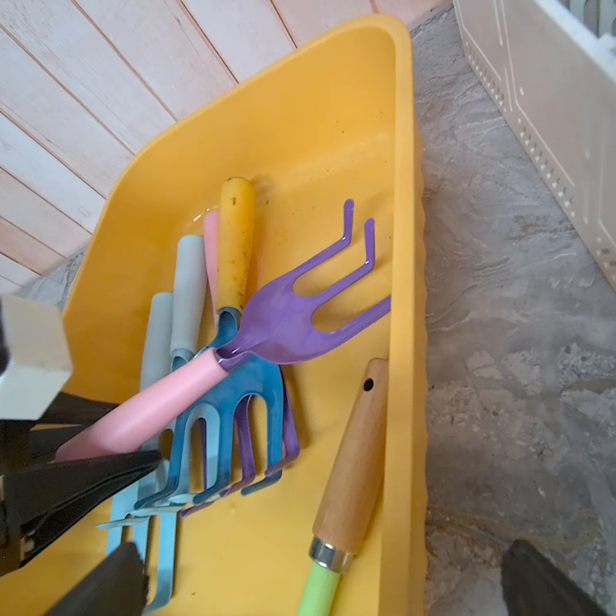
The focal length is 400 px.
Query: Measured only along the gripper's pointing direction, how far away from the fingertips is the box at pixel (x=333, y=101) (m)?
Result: That'd be 0.235 m.
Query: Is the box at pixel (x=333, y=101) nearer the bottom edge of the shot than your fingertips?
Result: No.
